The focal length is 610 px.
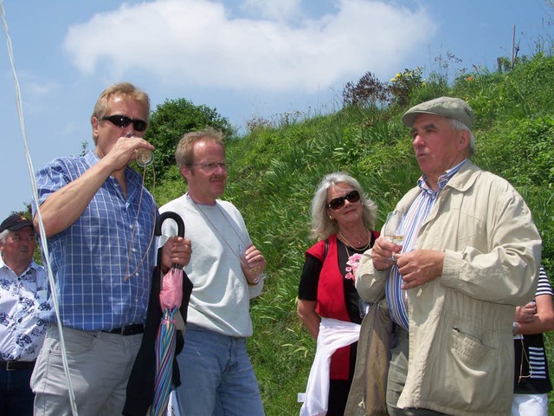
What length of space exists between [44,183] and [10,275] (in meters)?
2.49

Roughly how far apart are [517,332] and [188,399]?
1.88 m

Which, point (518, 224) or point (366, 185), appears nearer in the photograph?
point (518, 224)

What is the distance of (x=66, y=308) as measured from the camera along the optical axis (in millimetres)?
2709

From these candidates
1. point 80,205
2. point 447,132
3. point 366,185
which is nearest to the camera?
point 80,205

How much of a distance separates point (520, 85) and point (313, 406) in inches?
259

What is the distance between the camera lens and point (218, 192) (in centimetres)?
388

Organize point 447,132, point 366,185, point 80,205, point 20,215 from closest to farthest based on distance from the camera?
point 80,205 → point 447,132 → point 20,215 → point 366,185

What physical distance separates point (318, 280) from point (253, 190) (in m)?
6.21

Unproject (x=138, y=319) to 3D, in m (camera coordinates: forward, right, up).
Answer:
(2.91, -0.66, -0.53)

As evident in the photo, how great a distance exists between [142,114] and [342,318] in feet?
5.86

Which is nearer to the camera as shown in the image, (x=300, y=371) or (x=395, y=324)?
(x=395, y=324)

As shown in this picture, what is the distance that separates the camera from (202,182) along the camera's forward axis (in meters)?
3.84

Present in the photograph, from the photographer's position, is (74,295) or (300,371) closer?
(74,295)

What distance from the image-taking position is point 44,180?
288 centimetres

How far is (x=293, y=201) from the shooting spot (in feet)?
27.7

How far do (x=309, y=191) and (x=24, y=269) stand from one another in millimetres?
4236

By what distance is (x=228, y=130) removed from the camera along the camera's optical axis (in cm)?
1552

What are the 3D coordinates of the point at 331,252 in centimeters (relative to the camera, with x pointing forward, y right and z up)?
(414, 37, -30)

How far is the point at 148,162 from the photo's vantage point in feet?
9.71

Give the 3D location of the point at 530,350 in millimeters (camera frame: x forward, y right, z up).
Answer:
(3461, 1429, -804)

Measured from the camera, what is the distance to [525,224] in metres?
2.81

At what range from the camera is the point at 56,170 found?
9.58 ft
